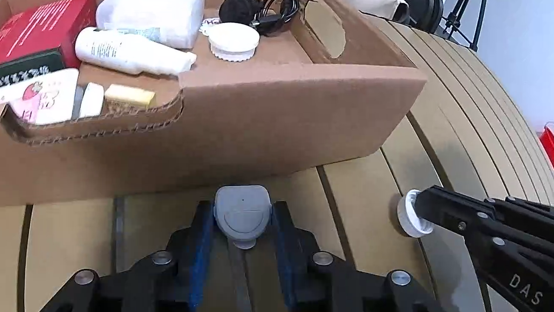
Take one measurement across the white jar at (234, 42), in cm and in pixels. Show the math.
Real span ≈ 3.9 cm
Edge pixels: (209, 42), (259, 42)
Apparent span = 259 - 209 = 50 px
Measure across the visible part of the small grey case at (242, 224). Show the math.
Real span ≈ 3.1 cm
Edge pixels: (242, 185), (242, 249)
Apparent span = 249 - 185 = 64 px
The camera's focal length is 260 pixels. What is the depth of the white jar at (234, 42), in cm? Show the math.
Distance = focal length * real span / apparent span = 260 * 3.9 / 50 = 20.3 cm
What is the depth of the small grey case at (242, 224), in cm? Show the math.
Distance = focal length * real span / apparent span = 260 * 3.1 / 64 = 12.6 cm
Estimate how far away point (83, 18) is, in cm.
17.9
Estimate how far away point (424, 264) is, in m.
0.121
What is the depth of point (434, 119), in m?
0.207
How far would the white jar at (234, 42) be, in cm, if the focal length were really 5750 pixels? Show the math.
Distance = focal length * real span / apparent span = 5750 * 3.9 / 50 = 448.5 cm
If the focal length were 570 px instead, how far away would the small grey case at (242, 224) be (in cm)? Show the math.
Distance = focal length * real span / apparent span = 570 * 3.1 / 64 = 27.6 cm
